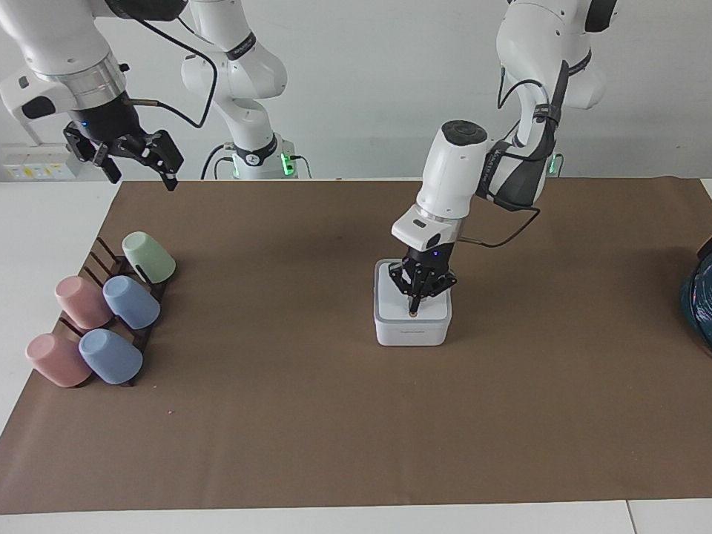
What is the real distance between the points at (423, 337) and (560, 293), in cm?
35.4
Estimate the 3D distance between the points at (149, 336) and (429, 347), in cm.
58.4
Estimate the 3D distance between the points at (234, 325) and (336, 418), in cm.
30.6
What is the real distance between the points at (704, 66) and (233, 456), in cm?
199.9
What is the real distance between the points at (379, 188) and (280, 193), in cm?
26.3
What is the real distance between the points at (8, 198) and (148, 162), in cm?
84.5
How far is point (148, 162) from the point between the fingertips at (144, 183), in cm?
7.7
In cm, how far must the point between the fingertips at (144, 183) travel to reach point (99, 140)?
12.4
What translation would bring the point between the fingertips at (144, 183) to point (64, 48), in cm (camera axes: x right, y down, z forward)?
3.4, -10.6, -21.7
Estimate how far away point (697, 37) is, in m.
1.615
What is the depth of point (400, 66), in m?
1.642
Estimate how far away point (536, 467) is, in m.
0.822
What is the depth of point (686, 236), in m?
1.149
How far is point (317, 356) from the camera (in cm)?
94.2
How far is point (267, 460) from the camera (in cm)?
82.1
